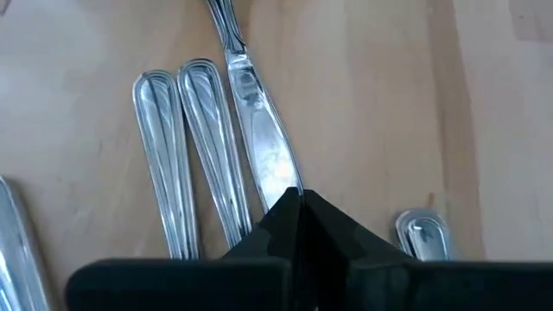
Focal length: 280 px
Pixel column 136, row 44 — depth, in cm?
roughly 13.2 centimeters

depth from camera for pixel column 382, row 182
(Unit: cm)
roughly 11.2 centimeters

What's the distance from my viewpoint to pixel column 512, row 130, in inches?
roughly 4.7 inches

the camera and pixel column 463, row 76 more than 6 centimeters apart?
yes

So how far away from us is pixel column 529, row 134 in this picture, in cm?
roughly 12.0 centimeters

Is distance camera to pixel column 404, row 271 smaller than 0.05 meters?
yes

